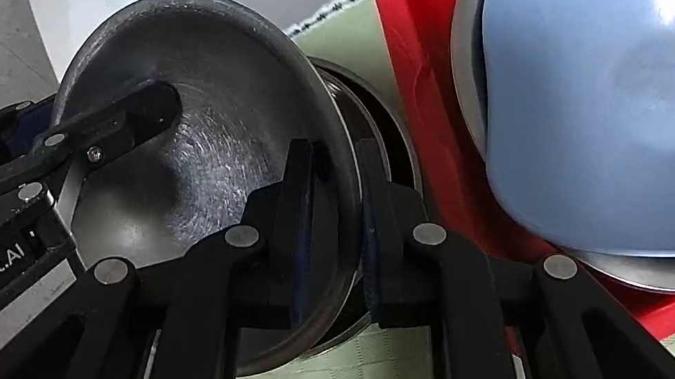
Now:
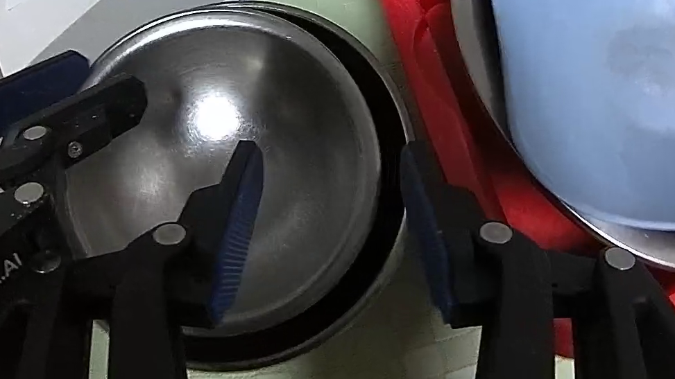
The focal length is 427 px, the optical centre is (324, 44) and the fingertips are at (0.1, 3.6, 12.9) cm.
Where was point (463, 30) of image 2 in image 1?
[460, 74]
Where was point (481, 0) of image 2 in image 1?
[478, 43]
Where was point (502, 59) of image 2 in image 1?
[489, 102]
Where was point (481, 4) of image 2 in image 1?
[478, 47]
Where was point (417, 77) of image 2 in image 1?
[417, 123]
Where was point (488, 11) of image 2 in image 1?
[481, 55]
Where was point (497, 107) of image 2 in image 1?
[484, 147]
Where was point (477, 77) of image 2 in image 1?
[471, 119]
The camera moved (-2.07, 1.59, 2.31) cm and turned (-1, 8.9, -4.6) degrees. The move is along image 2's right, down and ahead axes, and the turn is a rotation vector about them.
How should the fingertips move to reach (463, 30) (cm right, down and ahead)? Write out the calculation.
Match in image 1: (460, 74)
Lens distortion: small
Without the rotation = (460, 74) rotated by (1, -8.9, 4.6) degrees = (387, 73)
Shift in x = 387 - 463 = -76 px
Pixels from centre = 387 - 324 = 63 px
Depth = (focal length × move right - pixels from centre × move ahead) / shift = (427 × (-2.07) - 63 × 2.31) / (-76) = (-883.89 - 145.53) / (-76) = -1029.42 / (-76) = 13.5 cm
Right of the camera ≈ 4.6 cm
Down from the camera ≈ -0.5 cm
From the fingertips = (right, down, depth) - fingertips = (4.6, -0.5, 13.5) - (0.1, 3.6, 12.9) = (4.5, -4.1, 0.6) cm
Between the fingers? no
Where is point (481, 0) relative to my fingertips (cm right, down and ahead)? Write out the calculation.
Match in image 1: (478, 43)
Lens distortion: small
Without the rotation = (478, 43) rotated by (1, -8.9, 4.6) degrees = (406, 45)
Shift in x = 406 - 481 = -75 px
Pixels from centre = 406 - 324 = 82 px
Depth = (focal length × move right - pixels from centre × move ahead) / shift = (427 × (-2.07) - 82 × 2.31) / (-75) = (-883.89 - 189.42) / (-75) = -1073.31 / (-75) = 14.3 cm
Right of the camera ≈ 5.6 cm
Down from the camera ≈ -1.6 cm
From the fingertips = (right, down, depth) - fingertips = (5.6, -1.6, 14.3) - (0.1, 3.6, 12.9) = (5.5, -5.2, 1.4) cm
Between the fingers? no
